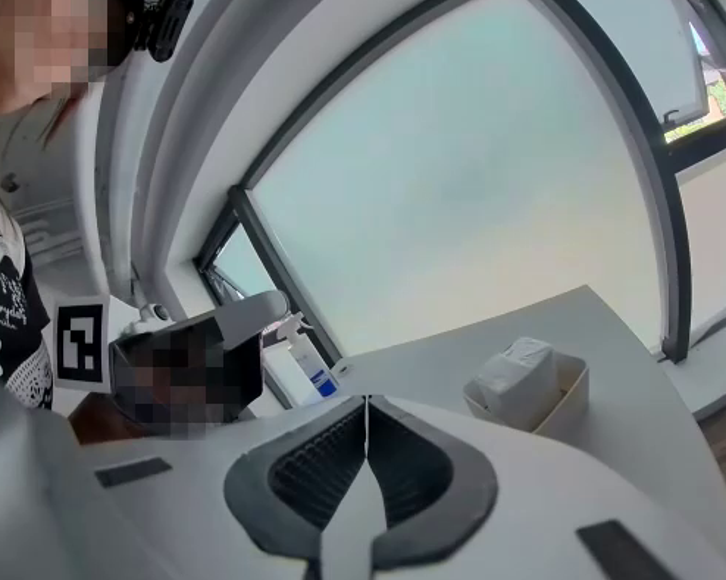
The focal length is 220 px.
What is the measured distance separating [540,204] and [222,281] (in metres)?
2.083

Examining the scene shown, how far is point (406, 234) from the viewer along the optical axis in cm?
88.7

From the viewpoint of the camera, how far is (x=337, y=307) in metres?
1.197

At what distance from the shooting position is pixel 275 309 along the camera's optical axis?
0.503 ft

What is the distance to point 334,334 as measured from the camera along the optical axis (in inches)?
49.31

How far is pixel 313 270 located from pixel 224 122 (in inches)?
31.29

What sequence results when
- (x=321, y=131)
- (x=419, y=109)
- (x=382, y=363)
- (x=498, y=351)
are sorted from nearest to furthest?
(x=498, y=351) < (x=382, y=363) < (x=419, y=109) < (x=321, y=131)

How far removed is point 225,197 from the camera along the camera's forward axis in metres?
1.154

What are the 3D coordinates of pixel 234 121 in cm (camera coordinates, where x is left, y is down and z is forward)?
(50.2, -65.6, 67.7)

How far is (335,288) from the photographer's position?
115.6 centimetres

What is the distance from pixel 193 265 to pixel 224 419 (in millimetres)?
1942

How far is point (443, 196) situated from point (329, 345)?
942 mm

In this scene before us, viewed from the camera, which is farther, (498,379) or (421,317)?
(421,317)

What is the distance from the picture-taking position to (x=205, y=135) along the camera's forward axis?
72.1cm

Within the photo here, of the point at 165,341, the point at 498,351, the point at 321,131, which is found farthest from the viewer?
the point at 321,131

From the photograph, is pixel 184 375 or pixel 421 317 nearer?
pixel 184 375

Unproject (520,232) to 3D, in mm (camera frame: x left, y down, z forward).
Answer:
(-567, -209, 686)

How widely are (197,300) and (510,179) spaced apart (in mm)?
2088

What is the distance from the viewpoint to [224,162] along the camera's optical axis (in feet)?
2.855

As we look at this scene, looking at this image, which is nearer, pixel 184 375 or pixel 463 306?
pixel 184 375

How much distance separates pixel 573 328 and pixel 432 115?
81.3cm

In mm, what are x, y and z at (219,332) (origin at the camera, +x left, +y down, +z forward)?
(95, 28, 132)

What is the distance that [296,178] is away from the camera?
40.36 inches
